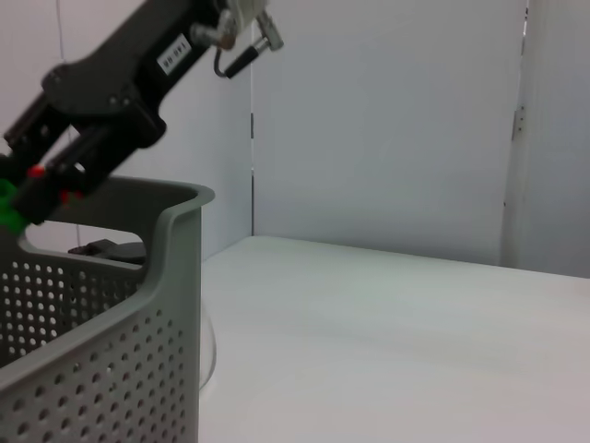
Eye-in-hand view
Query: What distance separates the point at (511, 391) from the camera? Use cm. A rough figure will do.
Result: Looks like 47 centimetres.
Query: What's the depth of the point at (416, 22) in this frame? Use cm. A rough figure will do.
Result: 80 centimetres.
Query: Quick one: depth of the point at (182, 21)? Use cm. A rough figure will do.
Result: That's 32 centimetres.
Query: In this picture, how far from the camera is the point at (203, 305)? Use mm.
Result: I'd estimate 638 millimetres.
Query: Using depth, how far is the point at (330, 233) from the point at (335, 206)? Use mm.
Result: Around 45 millimetres.
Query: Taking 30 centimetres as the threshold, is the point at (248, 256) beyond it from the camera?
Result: yes
